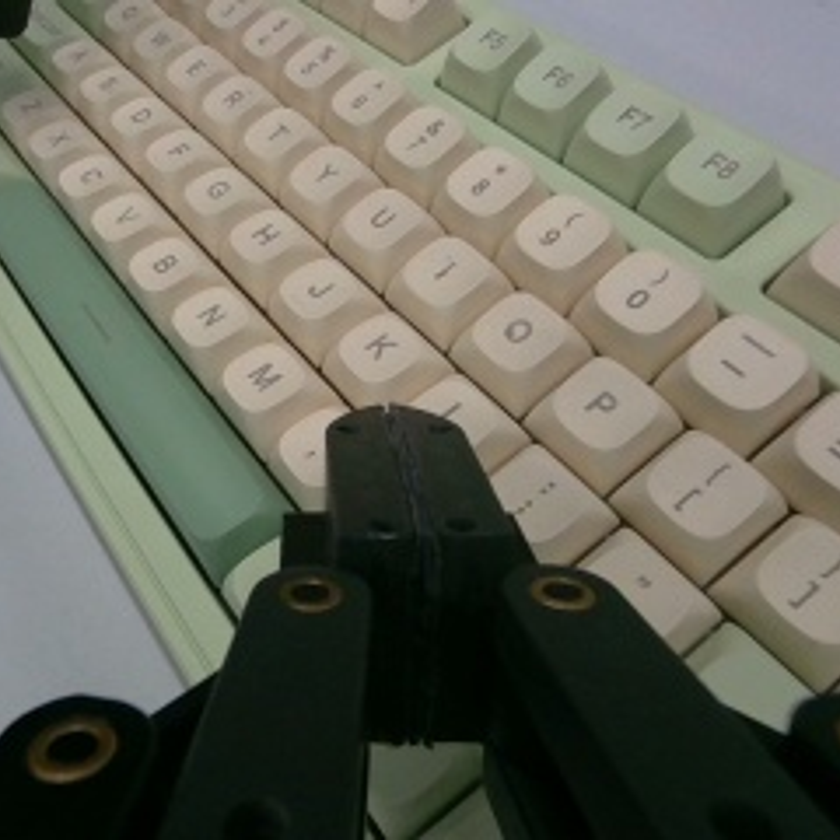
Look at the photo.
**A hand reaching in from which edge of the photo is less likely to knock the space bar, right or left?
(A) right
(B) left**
(A) right

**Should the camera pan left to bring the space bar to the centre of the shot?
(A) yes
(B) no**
(A) yes

